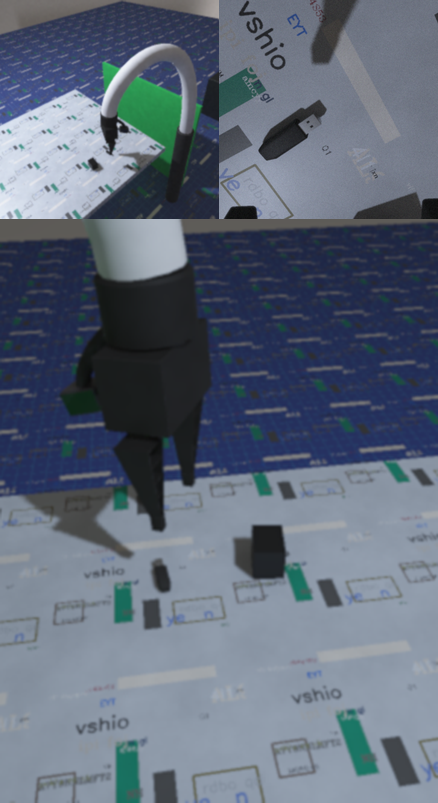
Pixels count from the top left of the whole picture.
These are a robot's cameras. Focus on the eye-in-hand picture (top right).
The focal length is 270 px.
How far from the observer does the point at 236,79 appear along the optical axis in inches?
6.47

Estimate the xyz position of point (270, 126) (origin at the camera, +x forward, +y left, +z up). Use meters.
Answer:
(0.173, 0.036, -0.011)

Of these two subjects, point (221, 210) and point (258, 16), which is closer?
point (258, 16)

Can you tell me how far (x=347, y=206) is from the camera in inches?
7.47

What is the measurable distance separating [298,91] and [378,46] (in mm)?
54

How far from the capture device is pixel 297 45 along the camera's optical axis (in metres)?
0.157

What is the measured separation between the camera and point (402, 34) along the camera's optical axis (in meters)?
0.154

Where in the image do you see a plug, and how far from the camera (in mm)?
(288, 137), 164 mm

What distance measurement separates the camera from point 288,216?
0.193m

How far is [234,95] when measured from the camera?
6.59 inches

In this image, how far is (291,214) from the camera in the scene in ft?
0.632

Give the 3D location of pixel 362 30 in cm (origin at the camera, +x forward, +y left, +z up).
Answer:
(15.4, -2.0, 4.5)

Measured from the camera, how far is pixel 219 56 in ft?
0.527

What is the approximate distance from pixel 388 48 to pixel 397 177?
0.283ft

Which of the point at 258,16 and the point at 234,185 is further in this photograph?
the point at 234,185

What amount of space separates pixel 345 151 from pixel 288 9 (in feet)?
0.304

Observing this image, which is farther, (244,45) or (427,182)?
(427,182)

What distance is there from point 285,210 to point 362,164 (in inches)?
2.51
